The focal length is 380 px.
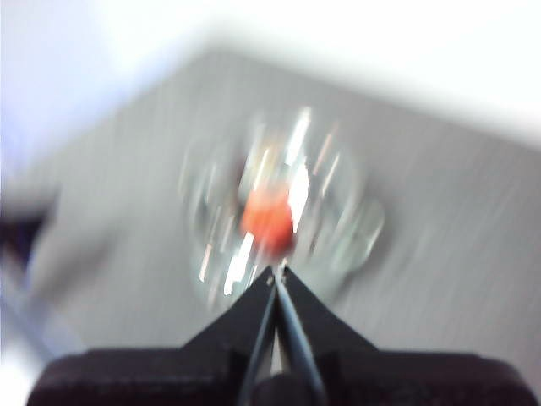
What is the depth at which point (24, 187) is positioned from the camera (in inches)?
29.82

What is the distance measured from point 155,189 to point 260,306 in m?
0.67

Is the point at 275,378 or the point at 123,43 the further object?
the point at 123,43

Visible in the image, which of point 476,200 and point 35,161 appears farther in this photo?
point 35,161

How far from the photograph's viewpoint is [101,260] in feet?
2.08

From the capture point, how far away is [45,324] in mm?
569

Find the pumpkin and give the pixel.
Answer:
(268,221)

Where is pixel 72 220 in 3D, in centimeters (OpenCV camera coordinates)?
(-37.2, 3.4, 69.5)

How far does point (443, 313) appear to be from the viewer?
52.7cm

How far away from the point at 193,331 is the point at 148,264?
14.5 cm

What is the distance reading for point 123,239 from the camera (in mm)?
657

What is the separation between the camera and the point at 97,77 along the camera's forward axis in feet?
2.99

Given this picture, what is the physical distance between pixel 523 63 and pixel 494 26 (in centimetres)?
8.5

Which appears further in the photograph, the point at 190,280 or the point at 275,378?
the point at 190,280

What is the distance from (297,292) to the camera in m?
0.11

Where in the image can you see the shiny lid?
(341,224)

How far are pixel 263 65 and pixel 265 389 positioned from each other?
0.95m

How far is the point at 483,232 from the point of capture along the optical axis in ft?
1.99

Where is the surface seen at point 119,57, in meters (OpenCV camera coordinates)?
(-0.382, -0.352, 0.930)
